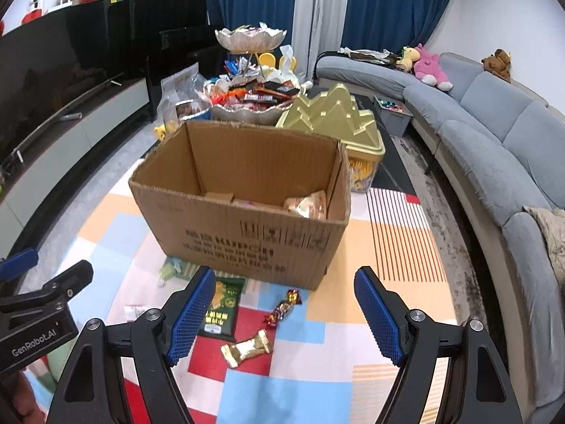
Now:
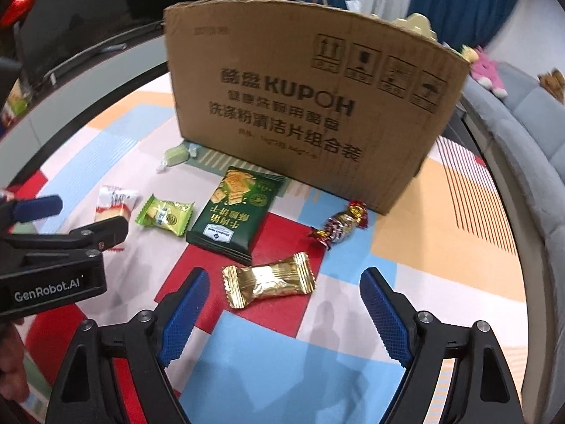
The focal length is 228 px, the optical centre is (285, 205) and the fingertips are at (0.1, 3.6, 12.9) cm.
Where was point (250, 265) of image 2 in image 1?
[235, 342]
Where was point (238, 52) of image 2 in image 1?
[193, 223]
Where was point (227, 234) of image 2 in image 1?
[218, 328]
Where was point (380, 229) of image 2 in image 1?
[312, 300]
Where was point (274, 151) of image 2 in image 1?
[232, 267]
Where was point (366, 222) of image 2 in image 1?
[300, 301]
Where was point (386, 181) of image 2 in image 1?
[307, 277]
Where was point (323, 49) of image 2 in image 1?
[246, 228]
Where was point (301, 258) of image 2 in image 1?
[262, 333]
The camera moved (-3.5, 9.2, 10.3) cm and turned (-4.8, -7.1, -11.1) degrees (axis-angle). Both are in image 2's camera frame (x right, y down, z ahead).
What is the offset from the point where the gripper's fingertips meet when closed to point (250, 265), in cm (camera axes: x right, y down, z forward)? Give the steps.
Match in image 1: (235, 342)
Lens distortion: too large to triangulate
Depth by eye ~ 15.4 cm
Right of the camera ~ -2.4 cm
Down from the camera ~ 4.2 cm
From the fingertips = (right, down, depth) - fingertips = (-2.4, 4.2, 15.4) - (0.1, 3.6, 12.9) = (-2.5, 0.6, 2.5) cm
Between the fingers? no
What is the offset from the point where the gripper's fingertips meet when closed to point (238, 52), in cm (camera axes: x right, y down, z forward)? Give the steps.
Match in image 1: (193, 223)
Lens distortion: too large to triangulate
Depth by eye ~ 13.2 cm
Right of the camera ~ -3.3 cm
Down from the camera ~ -10.8 cm
From the fingertips = (right, down, depth) - fingertips = (-3.3, -10.8, 13.2) - (0.1, 3.6, 12.9) = (-3.4, -14.4, 0.3) cm
Between the fingers? no
